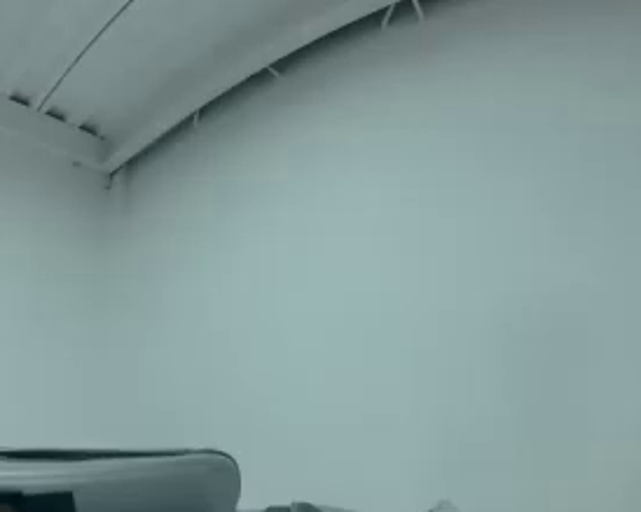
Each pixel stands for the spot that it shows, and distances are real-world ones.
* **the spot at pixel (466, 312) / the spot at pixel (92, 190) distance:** 2.29 m
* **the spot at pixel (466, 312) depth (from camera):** 1.06 m
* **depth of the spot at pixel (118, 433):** 1.75 m
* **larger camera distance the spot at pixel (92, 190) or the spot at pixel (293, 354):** the spot at pixel (92, 190)
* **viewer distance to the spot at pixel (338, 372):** 1.21 m
